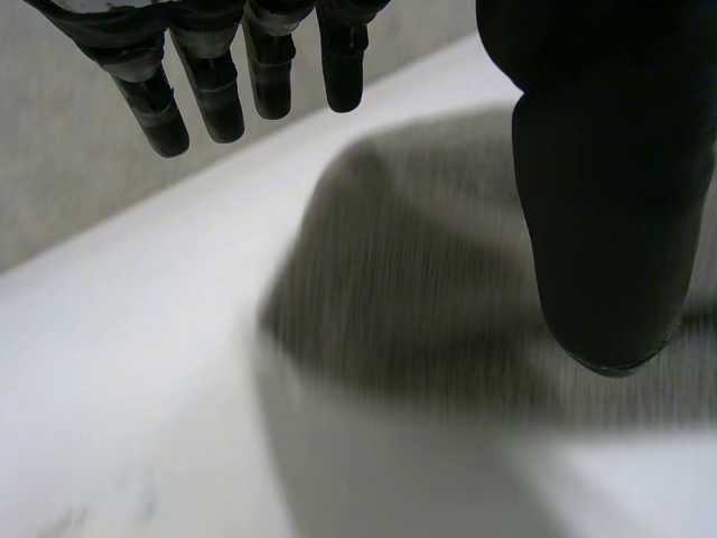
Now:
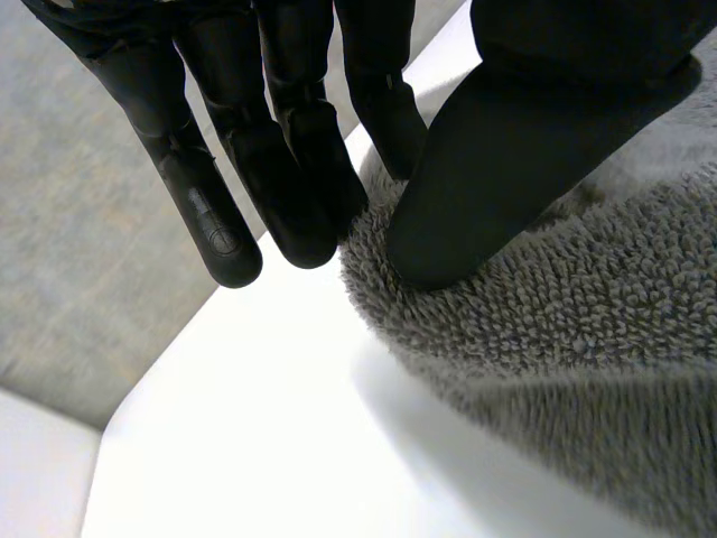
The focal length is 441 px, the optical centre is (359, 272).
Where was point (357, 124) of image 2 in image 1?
[296, 124]
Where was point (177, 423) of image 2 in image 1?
[36, 298]
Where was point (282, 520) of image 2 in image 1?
[75, 363]
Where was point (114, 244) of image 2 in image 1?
[43, 138]
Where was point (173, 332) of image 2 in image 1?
[69, 233]
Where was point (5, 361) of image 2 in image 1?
out of view
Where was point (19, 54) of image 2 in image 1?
out of view
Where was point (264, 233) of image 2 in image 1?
[183, 181]
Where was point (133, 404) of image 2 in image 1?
[6, 280]
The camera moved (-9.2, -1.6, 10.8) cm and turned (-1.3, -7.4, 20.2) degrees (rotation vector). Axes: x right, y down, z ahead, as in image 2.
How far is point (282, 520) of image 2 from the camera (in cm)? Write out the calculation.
Match in image 1: (75, 363)
Lens distortion: small
With the camera's turn undone = (75, 363) rotated by (1.3, 7.4, -20.2) degrees = (193, 424)
Disparity in y = 424 - 520 = -96 px
Pixels from centre = 424 - 272 = 152 px
Depth = (focal length · move down - pixels from centre · move ahead) / disparity = (441 · (-1.6) - 152 · 10.8) / (-96) = (-705.6 - 1641.6) / (-96) = -2347.2 / (-96) = 24.4 cm
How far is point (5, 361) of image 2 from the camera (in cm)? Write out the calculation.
Match in image 1: out of view, so can't triangulate
Depth by eye ≈ 54.3 cm
